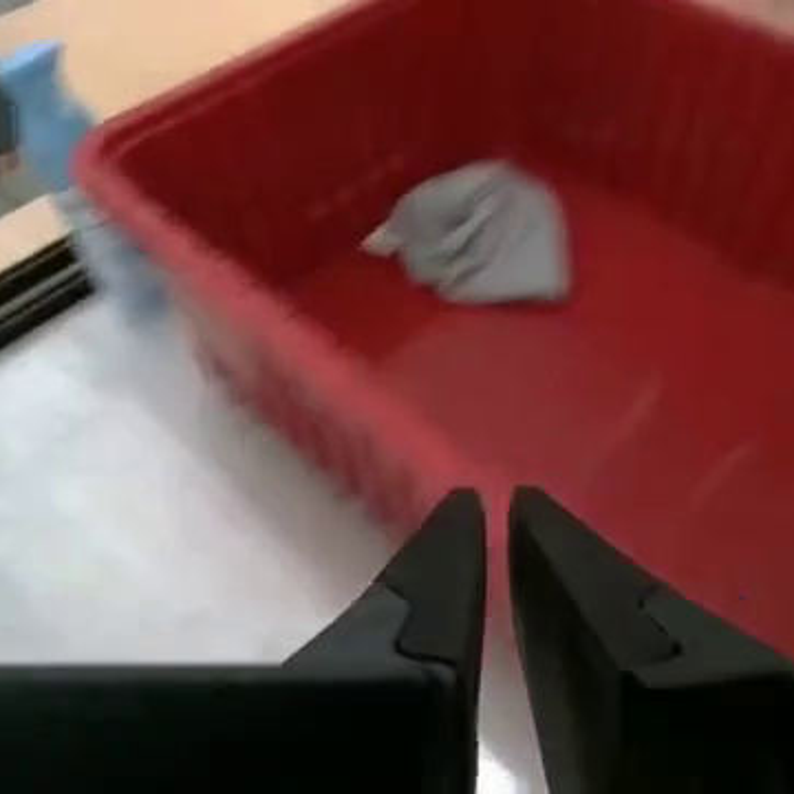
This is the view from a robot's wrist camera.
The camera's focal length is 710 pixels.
- Determine whether the small grey cloth at pixel (477, 234) is wider than 100 mm.
- Yes.
- how far away is the small grey cloth at pixel (477, 234) from the camera in this shot
- Approx. 637 mm.
